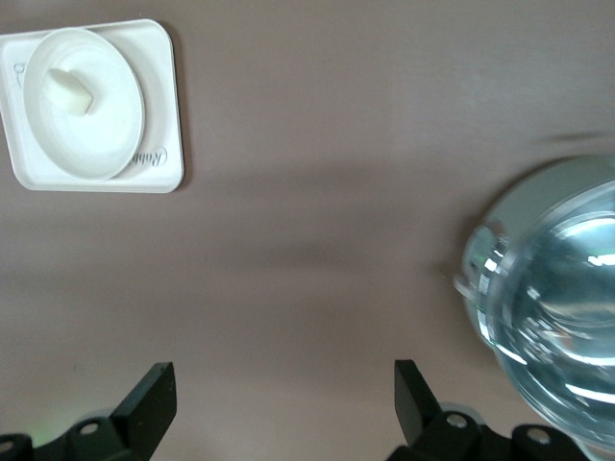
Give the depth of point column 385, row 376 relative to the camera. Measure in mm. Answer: About 507 mm.
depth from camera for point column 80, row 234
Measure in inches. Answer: About 23 in.
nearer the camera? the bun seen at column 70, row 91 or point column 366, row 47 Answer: Point column 366, row 47.
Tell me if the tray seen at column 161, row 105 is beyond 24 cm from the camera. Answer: Yes.
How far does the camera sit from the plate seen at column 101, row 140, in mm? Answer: About 535 mm.
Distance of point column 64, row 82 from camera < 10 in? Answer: No.
